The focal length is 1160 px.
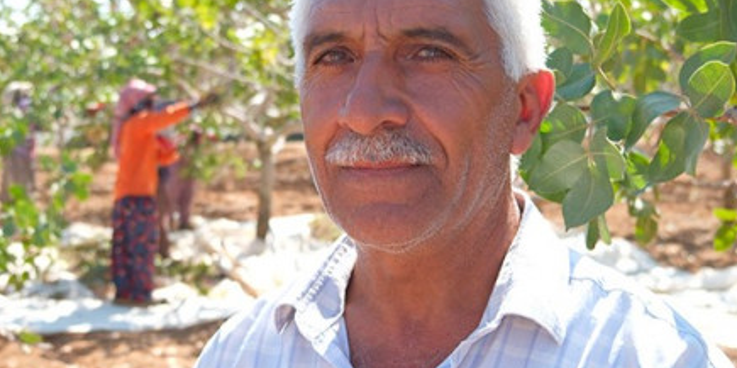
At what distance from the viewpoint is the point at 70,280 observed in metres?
8.60

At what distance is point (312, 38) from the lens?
4.56 ft

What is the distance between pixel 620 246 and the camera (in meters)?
9.25

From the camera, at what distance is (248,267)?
900 centimetres

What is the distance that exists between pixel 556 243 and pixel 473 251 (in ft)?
0.34

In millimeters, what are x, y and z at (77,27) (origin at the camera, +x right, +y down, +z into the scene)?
(-2797, -1496, 11031)

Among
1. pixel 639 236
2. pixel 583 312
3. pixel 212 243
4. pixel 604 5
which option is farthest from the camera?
pixel 212 243

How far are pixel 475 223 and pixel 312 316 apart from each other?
0.76 ft

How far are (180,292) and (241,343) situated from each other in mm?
6960

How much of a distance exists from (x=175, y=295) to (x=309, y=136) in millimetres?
7017

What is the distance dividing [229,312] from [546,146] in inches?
247

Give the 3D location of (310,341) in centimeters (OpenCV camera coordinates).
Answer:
(-7, 19, 140)

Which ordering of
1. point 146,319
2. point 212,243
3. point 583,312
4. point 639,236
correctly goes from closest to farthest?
1. point 583,312
2. point 639,236
3. point 146,319
4. point 212,243

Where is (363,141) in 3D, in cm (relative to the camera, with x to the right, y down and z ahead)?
(-1, -5, 132)

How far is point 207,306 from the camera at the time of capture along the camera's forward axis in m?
7.91

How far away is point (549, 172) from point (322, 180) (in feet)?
0.87

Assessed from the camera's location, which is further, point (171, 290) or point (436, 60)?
point (171, 290)

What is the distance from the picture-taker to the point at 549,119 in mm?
1425

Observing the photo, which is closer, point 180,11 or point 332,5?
point 332,5

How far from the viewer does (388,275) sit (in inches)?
56.2

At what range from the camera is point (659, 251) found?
9574 mm

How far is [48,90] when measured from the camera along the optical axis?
10.8 m

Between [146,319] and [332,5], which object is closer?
[332,5]
